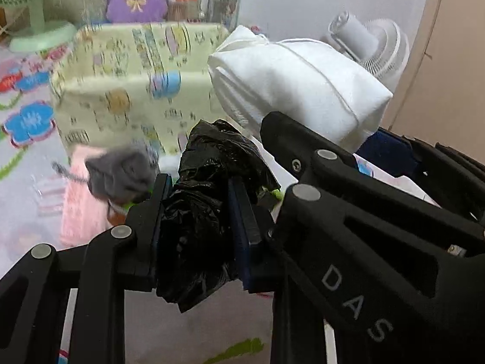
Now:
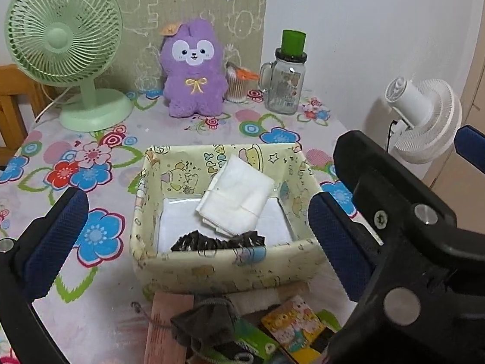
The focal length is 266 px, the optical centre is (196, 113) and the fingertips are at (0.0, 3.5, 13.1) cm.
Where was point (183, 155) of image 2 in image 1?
[113, 33]
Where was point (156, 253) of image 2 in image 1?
[73, 80]
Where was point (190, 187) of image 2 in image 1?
[121, 69]
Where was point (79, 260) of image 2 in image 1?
[12, 142]
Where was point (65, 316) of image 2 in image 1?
out of view
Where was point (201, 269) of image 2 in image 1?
[115, 96]
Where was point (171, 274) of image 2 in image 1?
[88, 108]
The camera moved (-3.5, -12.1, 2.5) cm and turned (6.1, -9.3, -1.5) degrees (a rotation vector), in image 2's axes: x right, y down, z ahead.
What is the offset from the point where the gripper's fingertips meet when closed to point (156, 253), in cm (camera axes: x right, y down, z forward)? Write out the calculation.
Same point in image 1: (73, 80)
Lens distortion: too large to triangulate
Estimated depth: about 19.3 cm
Right of the camera: about -3.3 cm
Down from the camera: about 11.4 cm
From the fingertips = (right, down, depth) - fingertips = (-3.3, 11.4, 19.3) - (0.0, 3.5, 13.1) = (-3.3, 7.9, 6.2) cm
Would closing now pinch that exact spot? no
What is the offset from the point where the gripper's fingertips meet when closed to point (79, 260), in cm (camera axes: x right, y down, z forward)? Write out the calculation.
Same point in image 1: (12, 142)
Lens distortion: too large to triangulate
Estimated depth: about 26.8 cm
Right of the camera: about -14.4 cm
Down from the camera: about 18.1 cm
From the fingertips = (right, down, depth) - fingertips = (-14.4, 18.1, 26.8) - (0.0, 3.5, 13.1) = (-14.4, 14.6, 13.7) cm
Would closing now pinch that exact spot? no
